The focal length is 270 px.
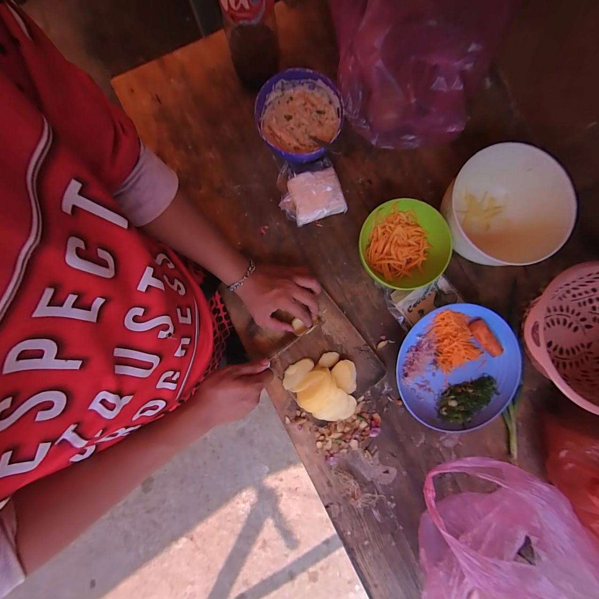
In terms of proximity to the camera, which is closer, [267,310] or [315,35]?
[267,310]

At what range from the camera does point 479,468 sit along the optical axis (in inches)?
12.93

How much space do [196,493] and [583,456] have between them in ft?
4.539

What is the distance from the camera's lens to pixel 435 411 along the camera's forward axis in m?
0.486

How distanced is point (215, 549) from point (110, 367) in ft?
4.791

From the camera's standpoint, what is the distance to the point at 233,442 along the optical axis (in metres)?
1.262

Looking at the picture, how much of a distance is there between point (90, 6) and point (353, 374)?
6.361 ft

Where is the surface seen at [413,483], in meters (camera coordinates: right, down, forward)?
(0.208, 0.334, 0.490)

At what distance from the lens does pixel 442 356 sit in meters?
0.480

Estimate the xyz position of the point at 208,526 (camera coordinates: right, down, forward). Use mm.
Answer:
(-417, 1034, 1230)

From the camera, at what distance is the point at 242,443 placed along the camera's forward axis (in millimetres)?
1258

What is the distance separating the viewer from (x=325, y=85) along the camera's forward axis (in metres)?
0.476

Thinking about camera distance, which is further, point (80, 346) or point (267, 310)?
point (267, 310)

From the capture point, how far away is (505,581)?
0.995ft

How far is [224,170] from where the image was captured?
0.528 meters

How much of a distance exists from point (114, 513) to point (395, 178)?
1.716 meters

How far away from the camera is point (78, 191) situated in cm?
19.2

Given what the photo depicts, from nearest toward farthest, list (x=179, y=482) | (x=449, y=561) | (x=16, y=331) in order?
(x=16, y=331), (x=449, y=561), (x=179, y=482)

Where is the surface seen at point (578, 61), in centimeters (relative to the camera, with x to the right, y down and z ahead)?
(43.6, -37.2, 42.1)

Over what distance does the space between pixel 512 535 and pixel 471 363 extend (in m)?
0.248

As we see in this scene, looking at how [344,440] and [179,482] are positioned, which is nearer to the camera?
[344,440]

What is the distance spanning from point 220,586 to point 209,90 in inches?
72.44

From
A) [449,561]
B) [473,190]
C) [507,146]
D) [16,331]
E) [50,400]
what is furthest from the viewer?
[473,190]
